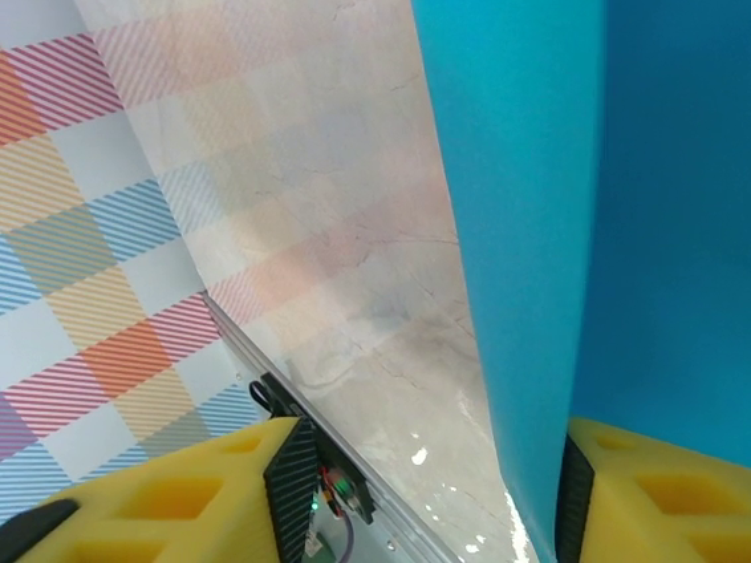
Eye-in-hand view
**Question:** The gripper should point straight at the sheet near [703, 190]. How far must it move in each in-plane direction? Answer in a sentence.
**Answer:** Slide 2.1 inches to the right and 1.5 inches up.

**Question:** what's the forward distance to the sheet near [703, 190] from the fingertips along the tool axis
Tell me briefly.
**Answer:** 1.0 inches forward.

